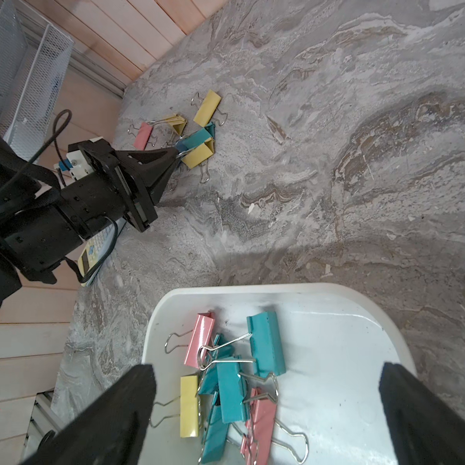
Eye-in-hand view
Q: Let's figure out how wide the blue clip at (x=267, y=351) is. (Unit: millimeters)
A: 29 millimeters, roughly.
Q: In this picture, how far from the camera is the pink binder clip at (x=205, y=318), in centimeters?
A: It's 28 centimeters away.
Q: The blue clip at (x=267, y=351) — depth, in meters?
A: Estimated at 0.23 meters.
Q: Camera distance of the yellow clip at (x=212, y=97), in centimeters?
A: Approximately 40 centimeters.
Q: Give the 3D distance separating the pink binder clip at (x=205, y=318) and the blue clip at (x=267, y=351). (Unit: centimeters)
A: Roughly 8 centimeters.
